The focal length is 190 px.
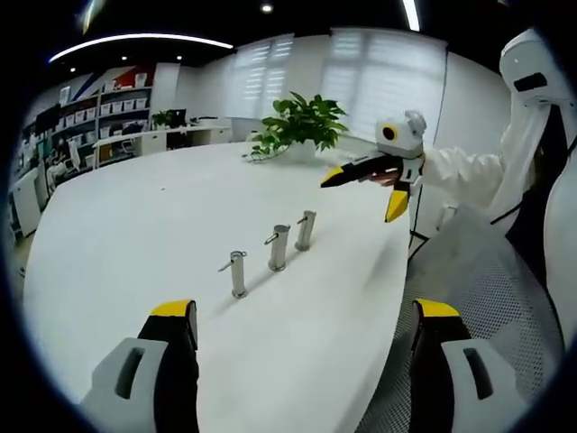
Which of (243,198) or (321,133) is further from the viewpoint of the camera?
(321,133)

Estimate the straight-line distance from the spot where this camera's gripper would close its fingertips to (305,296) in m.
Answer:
0.12

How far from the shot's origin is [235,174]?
0.60 meters

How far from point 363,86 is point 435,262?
8.180 feet

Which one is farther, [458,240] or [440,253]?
[440,253]

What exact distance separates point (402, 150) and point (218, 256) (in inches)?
12.83

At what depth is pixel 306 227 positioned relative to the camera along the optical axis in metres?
0.30

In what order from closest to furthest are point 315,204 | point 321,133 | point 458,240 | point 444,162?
point 458,240 < point 444,162 < point 315,204 < point 321,133

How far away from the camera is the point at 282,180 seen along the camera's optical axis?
62.2cm

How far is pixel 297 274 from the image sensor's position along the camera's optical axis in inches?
10.36

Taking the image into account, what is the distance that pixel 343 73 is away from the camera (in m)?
1.96

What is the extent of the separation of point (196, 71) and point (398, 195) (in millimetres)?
5969

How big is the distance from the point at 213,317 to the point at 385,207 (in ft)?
1.91

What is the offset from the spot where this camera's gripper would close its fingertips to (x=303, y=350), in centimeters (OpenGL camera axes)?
(0.0, -7.6, -4.8)

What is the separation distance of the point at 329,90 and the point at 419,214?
2.03m

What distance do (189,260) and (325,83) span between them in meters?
2.79

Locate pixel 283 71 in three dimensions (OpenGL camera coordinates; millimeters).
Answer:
(-266, 2420, -2407)

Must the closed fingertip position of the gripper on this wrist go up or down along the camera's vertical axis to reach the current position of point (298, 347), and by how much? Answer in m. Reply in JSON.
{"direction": "down", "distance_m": 0.074}

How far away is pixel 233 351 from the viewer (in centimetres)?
14.7

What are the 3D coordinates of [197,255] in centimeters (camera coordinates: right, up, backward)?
(-15.3, -5.4, -25.3)

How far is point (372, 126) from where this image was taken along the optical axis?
6.691ft

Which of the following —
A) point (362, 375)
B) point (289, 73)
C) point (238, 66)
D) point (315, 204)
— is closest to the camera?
point (362, 375)

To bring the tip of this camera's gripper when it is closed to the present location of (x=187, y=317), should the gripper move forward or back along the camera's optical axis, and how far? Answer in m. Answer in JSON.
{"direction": "back", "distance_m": 0.041}

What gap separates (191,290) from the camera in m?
0.20

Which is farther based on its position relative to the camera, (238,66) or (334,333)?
(238,66)

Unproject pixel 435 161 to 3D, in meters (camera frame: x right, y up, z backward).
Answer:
(0.244, 0.105, -0.269)

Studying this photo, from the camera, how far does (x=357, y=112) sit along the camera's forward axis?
2077 mm
